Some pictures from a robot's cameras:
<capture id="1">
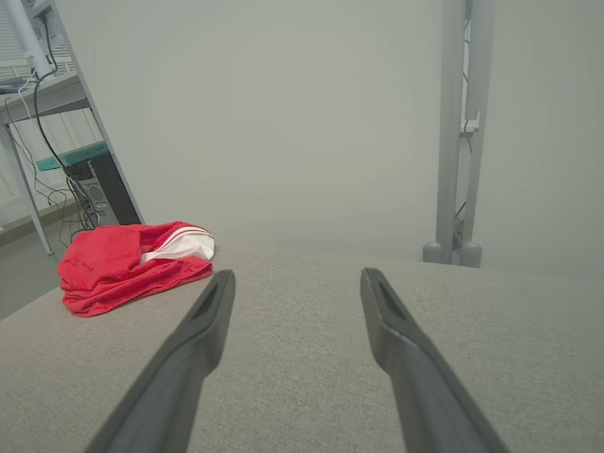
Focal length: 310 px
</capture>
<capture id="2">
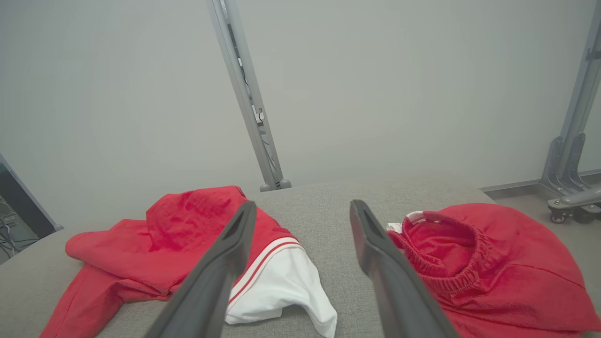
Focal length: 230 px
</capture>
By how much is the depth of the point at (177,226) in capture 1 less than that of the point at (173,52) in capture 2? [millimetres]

134 mm

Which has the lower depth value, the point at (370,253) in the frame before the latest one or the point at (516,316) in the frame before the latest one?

the point at (516,316) in the frame before the latest one

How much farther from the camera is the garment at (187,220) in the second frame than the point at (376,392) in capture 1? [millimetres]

142 mm

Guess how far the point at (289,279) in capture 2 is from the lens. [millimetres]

238 mm

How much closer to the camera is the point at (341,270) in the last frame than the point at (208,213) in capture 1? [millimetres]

658 mm

